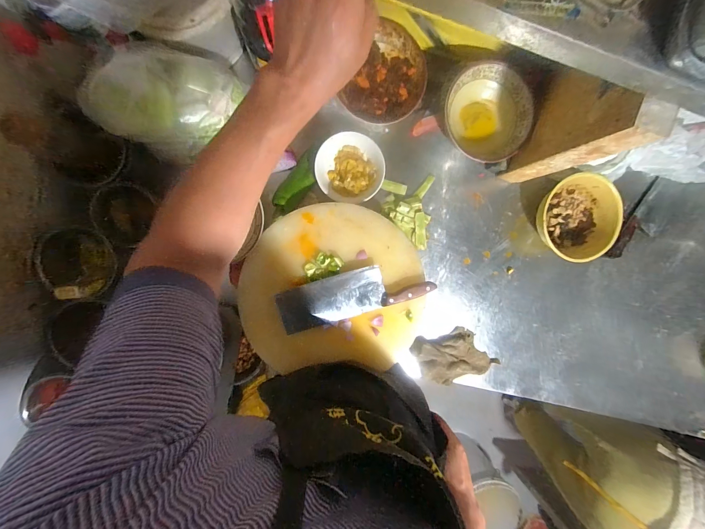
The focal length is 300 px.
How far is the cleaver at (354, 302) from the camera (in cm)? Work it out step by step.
Opposite edges: (283, 328), (433, 282)
Real span ~ 33.4 cm
Span in the image = sqrt((433 - 283)**2 + (328 - 282)**2) = 157 px
Depth = focal length * real span / span in the image = 300 * 33.4 / 157 = 63.8 cm
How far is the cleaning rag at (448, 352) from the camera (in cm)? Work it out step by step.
Opposite edges: (425, 379), (497, 358)
Real span ~ 18.9 cm
Span in the image = sqrt((497 - 425)**2 + (379 - 358)**2) = 75 px
Depth = focal length * real span / span in the image = 300 * 18.9 / 75 = 75.6 cm
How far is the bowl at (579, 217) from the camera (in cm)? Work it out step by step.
Opposite edges: (579, 172), (579, 263)
Real span ~ 22.1 cm
Span in the image = 263 - 172 = 91 px
Depth = focal length * real span / span in the image = 300 * 22.1 / 91 = 72.9 cm
